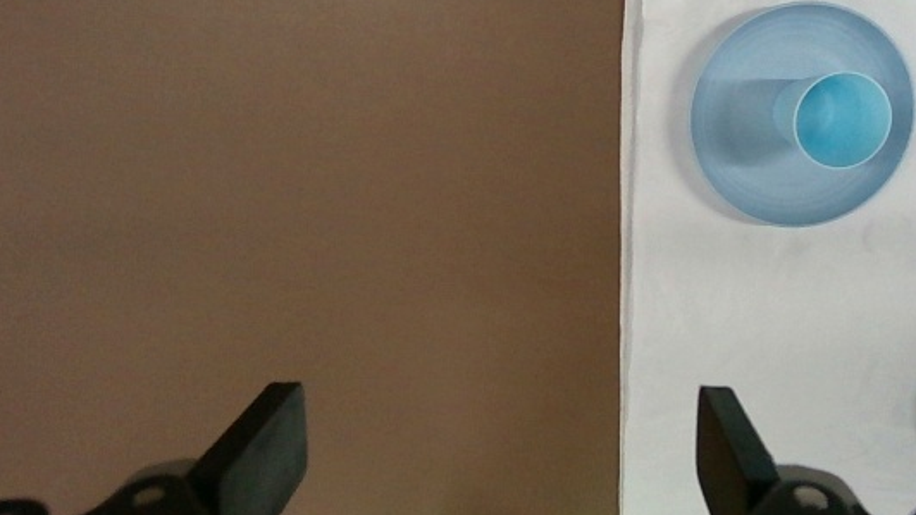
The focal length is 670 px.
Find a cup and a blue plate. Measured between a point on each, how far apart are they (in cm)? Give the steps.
Cup: pixel (841, 121), depth ≈ 56.4 cm
Blue plate: pixel (758, 183), depth ≈ 60.5 cm
Offset across the image ≈ 7.8 cm
Depth offset = 60.5 - 56.4 = 4.1 cm
Straight-line distance = sqrt(offset across the image^2 + depth offset^2) = sqrt(7.8^2 + 4.1^2) = 8.8 cm
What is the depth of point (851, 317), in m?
0.633
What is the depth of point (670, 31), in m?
0.591
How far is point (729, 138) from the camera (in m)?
0.601
